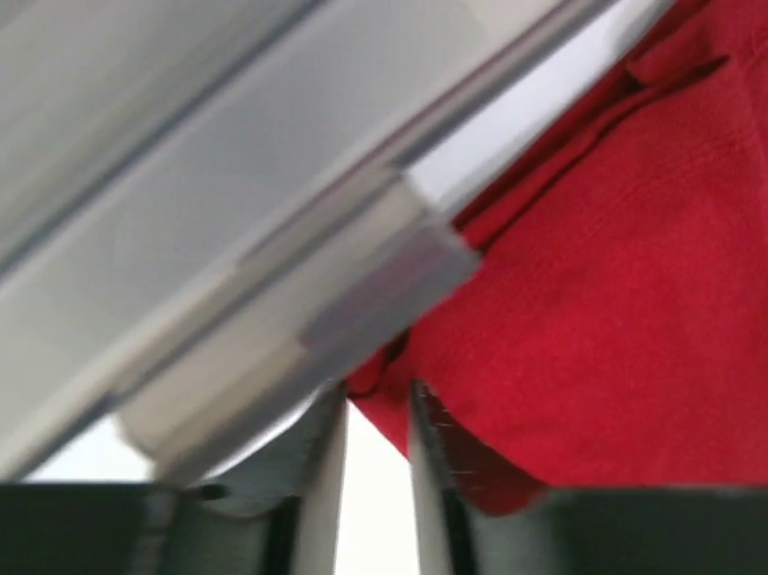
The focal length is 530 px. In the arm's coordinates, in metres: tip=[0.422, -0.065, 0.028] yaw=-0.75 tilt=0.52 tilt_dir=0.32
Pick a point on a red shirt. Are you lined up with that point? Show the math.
Red shirt: pixel (621, 272)
Spot straight below the gripper: (367, 379)
Gap right in the picture ≈ 0.086 m
Gap up in the picture ≈ 0.024 m
Picture right, in the arm's axes = (cos(yaw), sin(yaw)) = (cos(-0.75), sin(-0.75)) = (0.732, -0.682)
Picture up, in the arm's axes = (-sin(yaw), cos(yaw)) = (0.682, 0.732)
Move = gap right * picture right + gap up * picture up = 0.086 * (0.732, -0.682) + 0.024 * (0.682, 0.732) = (0.079, -0.041) m
New position = tip + move = (0.422, -0.065) + (0.079, -0.041) = (0.501, -0.106) m
Length of the move = sqrt(0.079^2 + (-0.041)^2) = 0.089 m
Lined up (within 0.02 m)? 0.089 >= 0.02, so no
